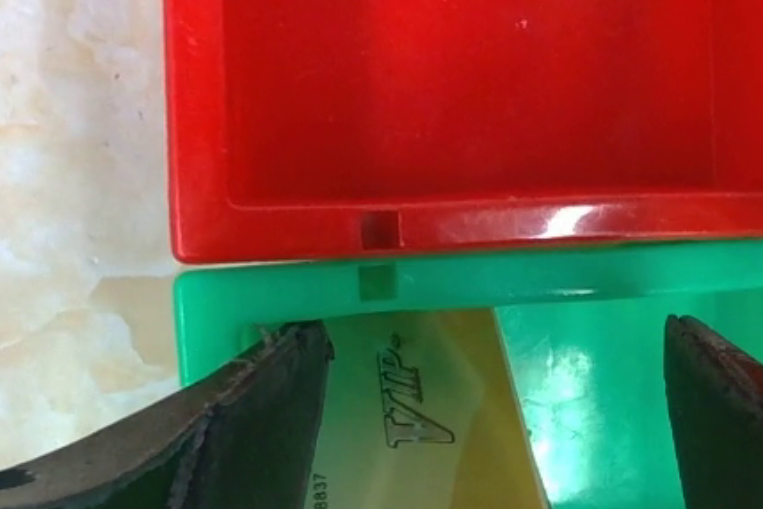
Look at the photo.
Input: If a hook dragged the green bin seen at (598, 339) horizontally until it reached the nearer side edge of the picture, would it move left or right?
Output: Right
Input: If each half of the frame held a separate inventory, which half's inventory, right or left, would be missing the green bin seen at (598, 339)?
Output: Left
